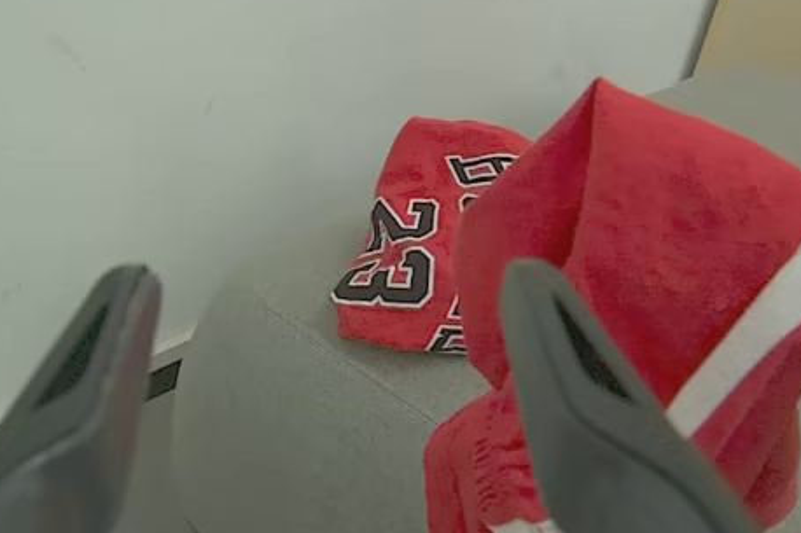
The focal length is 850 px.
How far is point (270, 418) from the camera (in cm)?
60.7
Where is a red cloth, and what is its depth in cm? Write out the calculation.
Position in the image: (453, 156)
Opposite edges: (391, 347), (459, 121)
Span in pixels = √((459 − 391)² + (347 − 121)²) = 236 px
Physical span ≈ 17.2 cm
Depth = focal length × physical span / span in pixels = 850 × 17.2 / 236 = 61.9 cm
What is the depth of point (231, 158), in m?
0.935
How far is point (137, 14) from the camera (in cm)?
76.9
